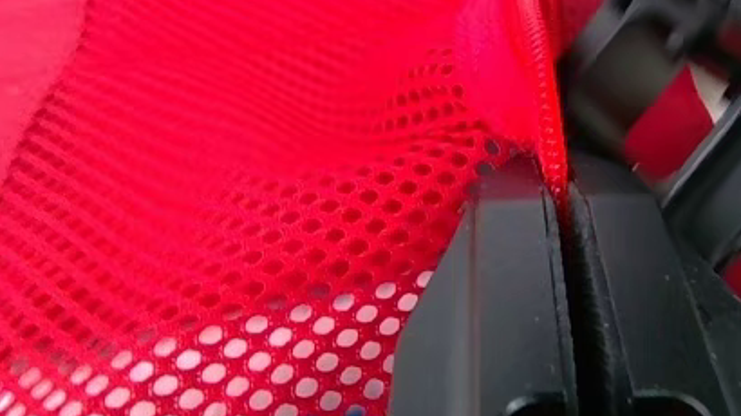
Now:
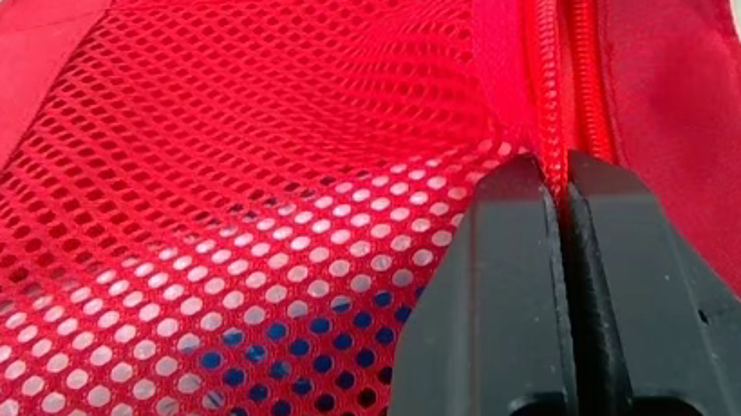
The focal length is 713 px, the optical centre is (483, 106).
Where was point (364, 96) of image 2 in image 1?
[355, 157]
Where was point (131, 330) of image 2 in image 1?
[145, 413]
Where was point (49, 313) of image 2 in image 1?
[55, 401]
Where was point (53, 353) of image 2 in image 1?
out of view
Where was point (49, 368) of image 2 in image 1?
out of view
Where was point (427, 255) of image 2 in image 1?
hidden
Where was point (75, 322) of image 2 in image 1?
[83, 409]
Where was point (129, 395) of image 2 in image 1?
out of view
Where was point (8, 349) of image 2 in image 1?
out of view
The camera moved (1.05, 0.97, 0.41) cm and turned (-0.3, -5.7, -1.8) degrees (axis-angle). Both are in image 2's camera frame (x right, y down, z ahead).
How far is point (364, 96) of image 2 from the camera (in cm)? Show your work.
Match in image 1: (355, 157)
Lens distortion: small
Without the rotation = (355, 157) rotated by (0.3, 5.7, 1.8) degrees = (426, 150)
Disparity in x = 426 - 364 = 62 px
Pixels from centre = 426 - 483 = -57 px
Depth = (focal length · move right - pixels from centre · move ahead) / disparity = (713 · 1.05 - (-57) · 0.41) / 62 = (748.65 - (-23.37)) / 62 = 772.02 / 62 = 12.5 cm
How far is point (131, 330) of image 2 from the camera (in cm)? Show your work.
Match in image 1: (145, 413)
Lens distortion: small
Without the rotation = (145, 413) rotated by (0.3, 5.7, 1.8) degrees = (220, 387)
Disparity in x = 220 - 131 = 89 px
Pixels from centre = 220 - 483 = -263 px
Depth = (focal length · move right - pixels from centre · move ahead) / disparity = (713 · 1.05 - (-263) · 0.41) / 89 = (748.65 - (-107.83)) / 89 = 856.48 / 89 = 9.6 cm
